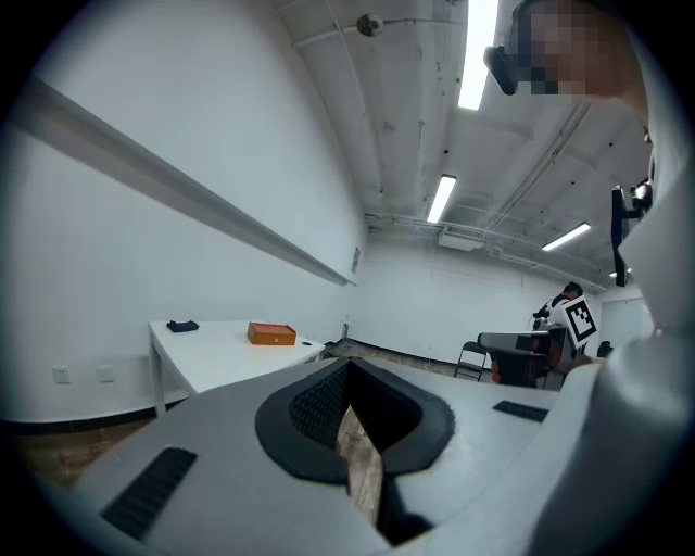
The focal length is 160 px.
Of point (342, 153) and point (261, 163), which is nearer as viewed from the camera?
point (261, 163)

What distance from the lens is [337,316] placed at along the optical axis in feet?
11.630

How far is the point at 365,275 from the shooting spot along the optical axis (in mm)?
4237

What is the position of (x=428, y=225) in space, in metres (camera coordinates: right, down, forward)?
(1.892, -1.243, 3.518)

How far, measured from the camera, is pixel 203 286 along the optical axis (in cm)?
90.0

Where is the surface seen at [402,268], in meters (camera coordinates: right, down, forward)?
(1.391, -0.241, 4.045)

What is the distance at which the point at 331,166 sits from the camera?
6.170 feet

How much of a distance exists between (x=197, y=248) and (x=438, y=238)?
4.518m

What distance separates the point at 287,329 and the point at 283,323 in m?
0.998

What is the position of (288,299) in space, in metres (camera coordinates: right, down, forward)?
(-0.700, 0.248, 1.861)

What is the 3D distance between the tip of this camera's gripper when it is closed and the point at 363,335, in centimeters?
408.5

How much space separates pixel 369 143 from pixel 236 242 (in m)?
1.913

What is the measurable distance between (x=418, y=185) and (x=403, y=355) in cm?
370.3

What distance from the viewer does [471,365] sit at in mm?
2299

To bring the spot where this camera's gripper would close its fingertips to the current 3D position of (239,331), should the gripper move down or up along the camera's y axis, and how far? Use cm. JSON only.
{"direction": "down", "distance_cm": 26.0}

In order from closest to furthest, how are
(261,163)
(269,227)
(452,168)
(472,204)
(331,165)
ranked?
(261,163) < (269,227) < (331,165) < (452,168) < (472,204)

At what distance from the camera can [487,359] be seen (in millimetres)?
3047

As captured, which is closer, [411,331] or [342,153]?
[342,153]

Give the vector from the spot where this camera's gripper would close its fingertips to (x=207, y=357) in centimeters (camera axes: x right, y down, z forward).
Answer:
(-52.3, 24.1, 35.1)

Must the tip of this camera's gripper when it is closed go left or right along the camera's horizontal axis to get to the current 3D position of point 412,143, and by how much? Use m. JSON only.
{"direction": "right", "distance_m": 0.918}

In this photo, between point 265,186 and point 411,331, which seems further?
point 411,331

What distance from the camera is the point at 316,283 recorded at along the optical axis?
244.8cm

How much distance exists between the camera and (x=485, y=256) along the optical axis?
3542mm

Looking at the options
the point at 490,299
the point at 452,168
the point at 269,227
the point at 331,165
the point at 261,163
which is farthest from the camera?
the point at 490,299

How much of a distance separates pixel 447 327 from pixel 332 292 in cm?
286.8

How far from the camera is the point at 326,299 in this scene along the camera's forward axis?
2.884 meters

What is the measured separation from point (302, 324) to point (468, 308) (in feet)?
12.437
